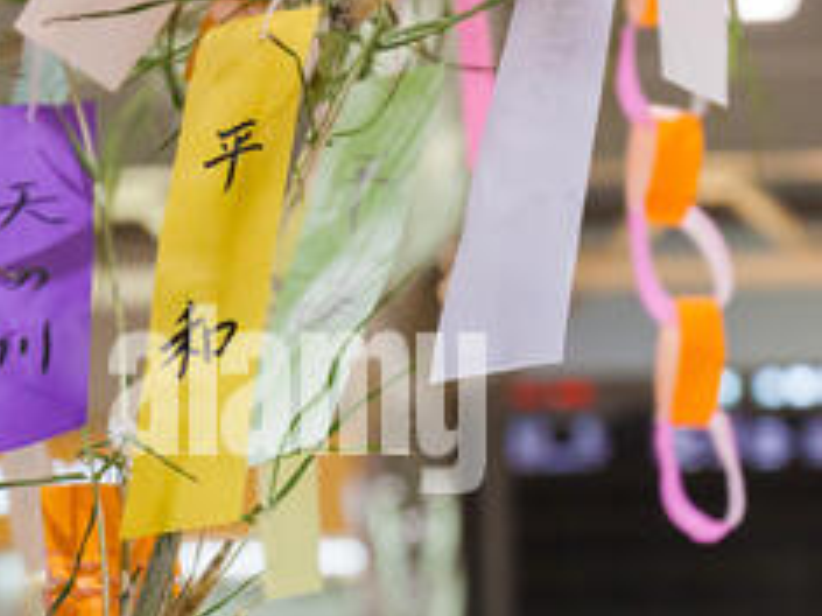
<question>Hey, how wide's the pink paper chain at x=666, y=316? Tell me briefly.</question>
<answer>About 0.04 m.</answer>
<question>Estimate the actual length of the narrow paper ribbon at x=218, y=274. Tell me briefly.</question>
<answer>I'd guess 0.21 m.</answer>
